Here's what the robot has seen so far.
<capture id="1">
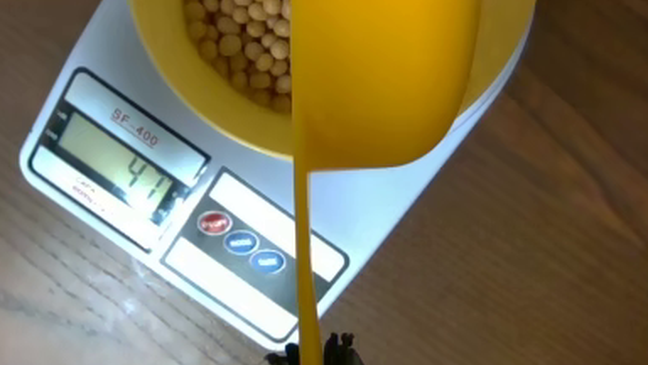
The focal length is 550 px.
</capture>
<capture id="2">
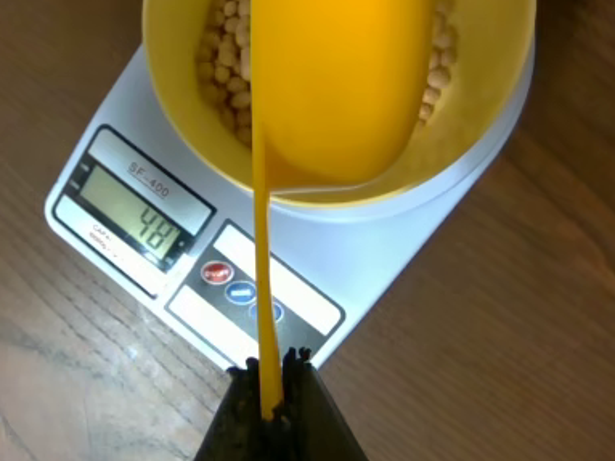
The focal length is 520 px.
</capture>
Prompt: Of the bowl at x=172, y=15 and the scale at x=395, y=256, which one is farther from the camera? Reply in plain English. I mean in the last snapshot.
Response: The scale is more distant.

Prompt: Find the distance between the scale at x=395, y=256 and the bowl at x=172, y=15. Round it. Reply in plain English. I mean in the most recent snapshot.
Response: That's roughly 0.13 m.

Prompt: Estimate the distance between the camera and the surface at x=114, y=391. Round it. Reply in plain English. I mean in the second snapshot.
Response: About 0.27 m from the camera.

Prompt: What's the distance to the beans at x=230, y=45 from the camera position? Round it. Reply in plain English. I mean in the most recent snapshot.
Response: Maybe 0.19 m.

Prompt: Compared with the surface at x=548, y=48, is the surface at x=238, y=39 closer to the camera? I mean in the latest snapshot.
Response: yes

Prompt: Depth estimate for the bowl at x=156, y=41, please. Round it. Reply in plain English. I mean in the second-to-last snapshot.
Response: Around 0.16 m.

